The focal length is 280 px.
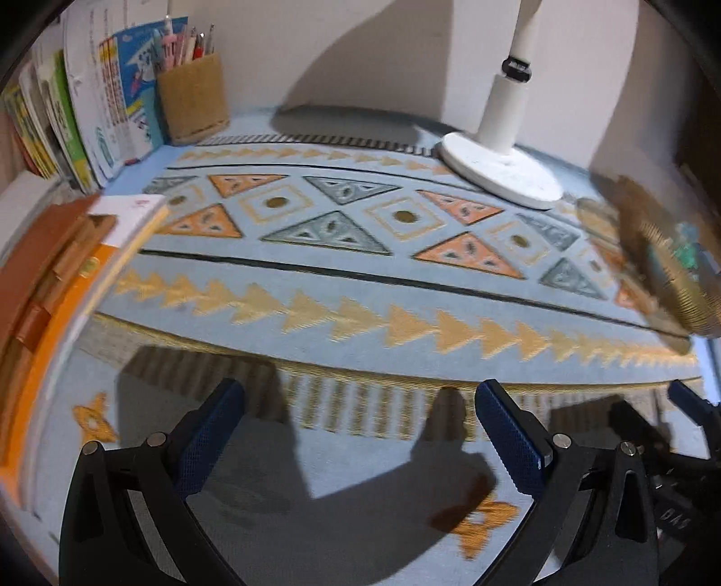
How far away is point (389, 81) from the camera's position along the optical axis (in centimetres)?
28.8

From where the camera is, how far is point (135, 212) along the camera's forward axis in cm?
16.4

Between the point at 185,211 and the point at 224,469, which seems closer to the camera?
the point at 224,469

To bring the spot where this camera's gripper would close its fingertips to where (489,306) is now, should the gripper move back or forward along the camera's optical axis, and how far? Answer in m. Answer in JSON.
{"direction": "forward", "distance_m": 0.025}

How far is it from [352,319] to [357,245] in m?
0.06

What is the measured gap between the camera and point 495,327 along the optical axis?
0.15 m

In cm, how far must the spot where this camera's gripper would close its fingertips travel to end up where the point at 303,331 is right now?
3.4

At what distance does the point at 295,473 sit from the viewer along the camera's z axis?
0.318 ft

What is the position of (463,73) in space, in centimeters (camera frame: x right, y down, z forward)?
(14.2, -30.4, 25.6)

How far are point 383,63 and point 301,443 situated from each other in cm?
41.4

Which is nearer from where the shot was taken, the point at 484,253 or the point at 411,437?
the point at 411,437

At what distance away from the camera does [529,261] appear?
0.603 feet

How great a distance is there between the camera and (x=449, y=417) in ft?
0.38

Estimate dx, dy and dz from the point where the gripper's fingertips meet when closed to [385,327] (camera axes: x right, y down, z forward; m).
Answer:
(0.015, -0.021, 0.011)

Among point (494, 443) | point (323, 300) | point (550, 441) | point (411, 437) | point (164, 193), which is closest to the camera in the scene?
point (550, 441)

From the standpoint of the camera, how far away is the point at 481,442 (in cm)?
10.8

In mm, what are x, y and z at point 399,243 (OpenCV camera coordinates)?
(28, -38, 180)

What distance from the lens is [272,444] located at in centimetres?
10.3

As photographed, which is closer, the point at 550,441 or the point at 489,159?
the point at 550,441

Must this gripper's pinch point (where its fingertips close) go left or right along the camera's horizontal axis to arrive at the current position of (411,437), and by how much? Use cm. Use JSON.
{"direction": "right", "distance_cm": 2.4}

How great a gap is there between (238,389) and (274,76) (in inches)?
16.26

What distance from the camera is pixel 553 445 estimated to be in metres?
0.06

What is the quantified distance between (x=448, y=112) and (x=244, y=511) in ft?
1.50

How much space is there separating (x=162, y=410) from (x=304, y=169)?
22.3 cm

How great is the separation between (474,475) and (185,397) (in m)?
0.14

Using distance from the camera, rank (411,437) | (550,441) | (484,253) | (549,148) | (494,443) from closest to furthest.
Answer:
(550,441)
(494,443)
(411,437)
(484,253)
(549,148)

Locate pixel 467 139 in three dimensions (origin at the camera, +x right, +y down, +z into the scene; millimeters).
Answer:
(137, -200, 281)
